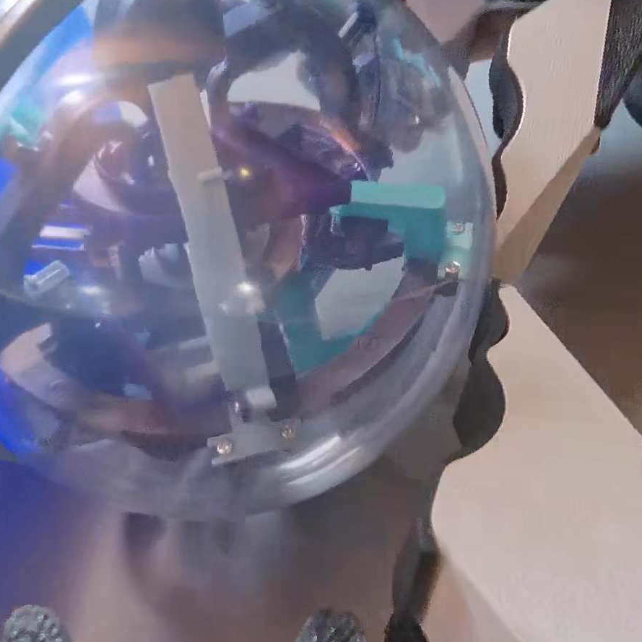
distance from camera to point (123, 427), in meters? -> 0.115 m.
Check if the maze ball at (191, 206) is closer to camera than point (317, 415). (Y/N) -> Y.
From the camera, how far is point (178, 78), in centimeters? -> 10.3 cm.
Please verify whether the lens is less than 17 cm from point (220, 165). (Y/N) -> Y.
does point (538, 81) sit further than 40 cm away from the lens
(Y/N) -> N.
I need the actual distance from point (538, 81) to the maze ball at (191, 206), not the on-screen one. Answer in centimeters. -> 12.5 cm.
